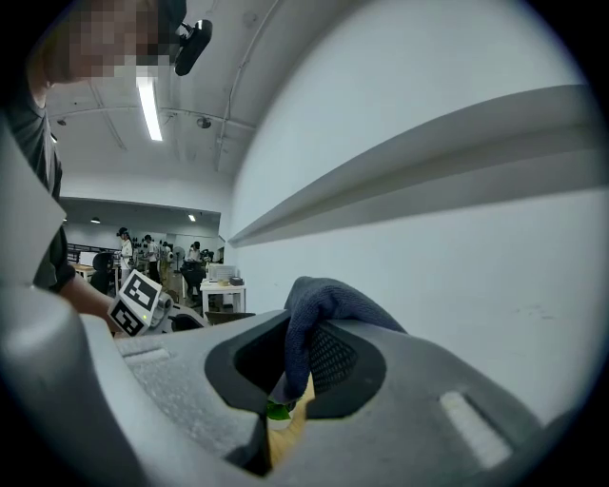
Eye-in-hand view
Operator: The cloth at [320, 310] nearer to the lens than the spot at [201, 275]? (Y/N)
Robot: Y
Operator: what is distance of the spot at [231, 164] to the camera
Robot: 2598 mm
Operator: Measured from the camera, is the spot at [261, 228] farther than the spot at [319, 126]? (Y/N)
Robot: Y
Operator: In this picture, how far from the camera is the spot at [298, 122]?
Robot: 651 mm
